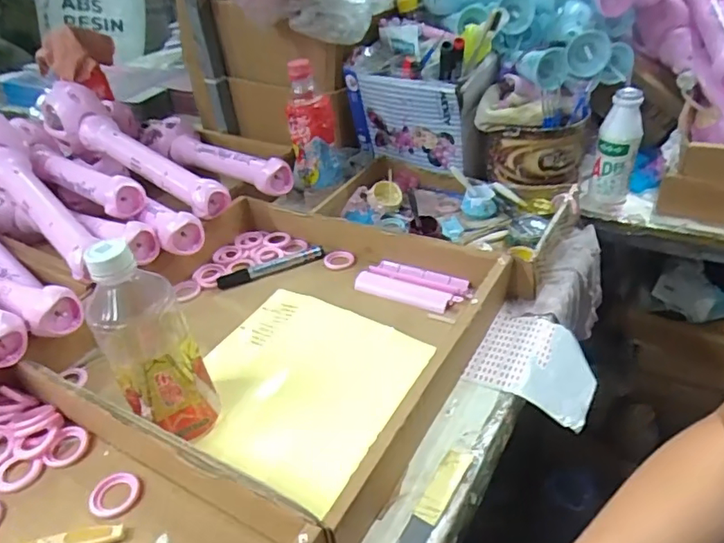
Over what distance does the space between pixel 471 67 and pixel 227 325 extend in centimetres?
43.8

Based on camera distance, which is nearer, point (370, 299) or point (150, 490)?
point (150, 490)

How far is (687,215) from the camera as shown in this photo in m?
0.686

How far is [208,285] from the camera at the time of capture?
0.656 m

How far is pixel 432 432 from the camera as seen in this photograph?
1.533 ft

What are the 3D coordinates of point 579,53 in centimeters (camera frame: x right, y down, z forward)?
(26.0, -26.0, 65.4)

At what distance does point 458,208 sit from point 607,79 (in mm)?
267

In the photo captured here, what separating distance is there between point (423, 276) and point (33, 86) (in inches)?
38.11

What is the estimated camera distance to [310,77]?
0.688 m

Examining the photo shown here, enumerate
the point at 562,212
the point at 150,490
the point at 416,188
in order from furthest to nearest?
the point at 416,188 → the point at 562,212 → the point at 150,490

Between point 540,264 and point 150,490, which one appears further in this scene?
point 540,264

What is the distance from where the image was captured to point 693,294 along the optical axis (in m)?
0.886

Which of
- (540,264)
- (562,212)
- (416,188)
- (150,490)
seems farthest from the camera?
(416,188)

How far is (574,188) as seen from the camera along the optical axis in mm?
691

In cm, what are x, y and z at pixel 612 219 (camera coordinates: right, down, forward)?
(33.5, -7.0, 73.2)

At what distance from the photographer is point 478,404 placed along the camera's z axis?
1.601 ft

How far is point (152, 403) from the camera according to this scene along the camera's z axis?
0.436 metres

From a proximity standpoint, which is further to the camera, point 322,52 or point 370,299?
point 322,52

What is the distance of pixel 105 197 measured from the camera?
633 millimetres

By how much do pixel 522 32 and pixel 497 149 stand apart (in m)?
0.161

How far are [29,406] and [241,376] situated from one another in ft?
0.632

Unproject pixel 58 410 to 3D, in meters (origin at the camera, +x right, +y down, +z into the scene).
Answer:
(-0.277, 0.127, 0.500)

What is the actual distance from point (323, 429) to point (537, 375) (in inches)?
8.01
